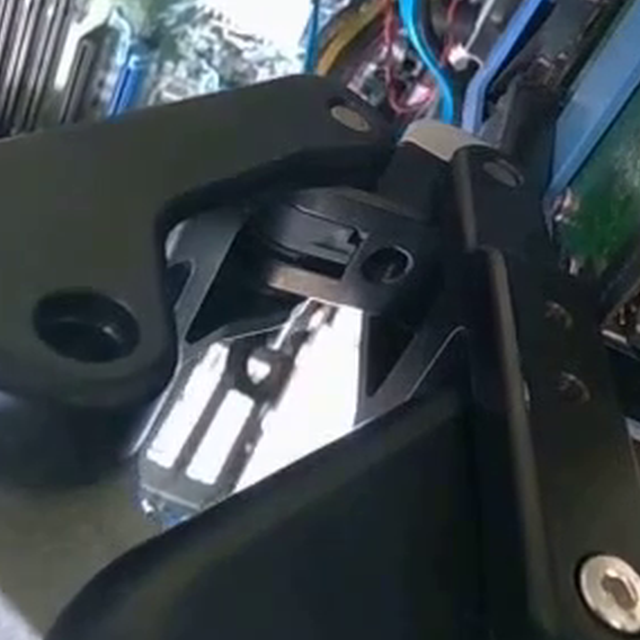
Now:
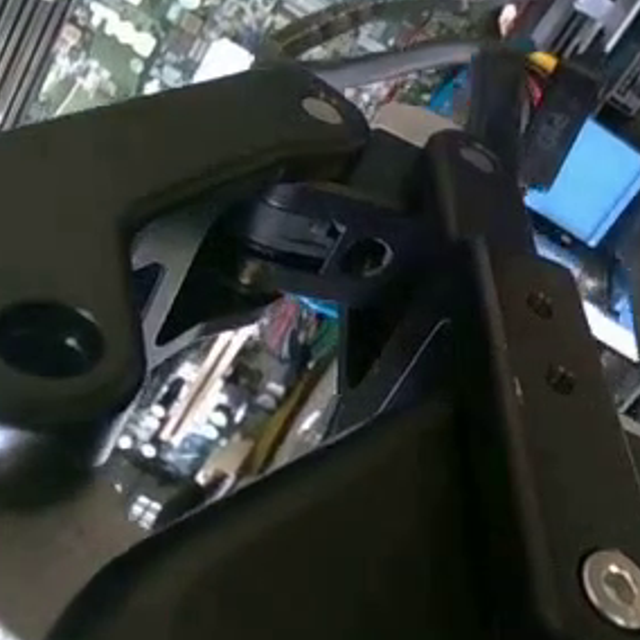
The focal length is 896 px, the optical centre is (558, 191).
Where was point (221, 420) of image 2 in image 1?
hidden
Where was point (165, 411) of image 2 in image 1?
hidden
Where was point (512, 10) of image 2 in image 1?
out of view
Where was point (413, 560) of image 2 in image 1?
on the gripper
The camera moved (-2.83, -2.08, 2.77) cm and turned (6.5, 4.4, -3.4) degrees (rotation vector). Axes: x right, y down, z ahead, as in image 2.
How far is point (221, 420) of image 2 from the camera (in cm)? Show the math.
In image 1: hidden, so can't triangulate
Estimated depth ≈ 39.9 cm
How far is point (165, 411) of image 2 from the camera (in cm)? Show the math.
In image 1: hidden, so can't triangulate
Estimated depth ≈ 39.9 cm
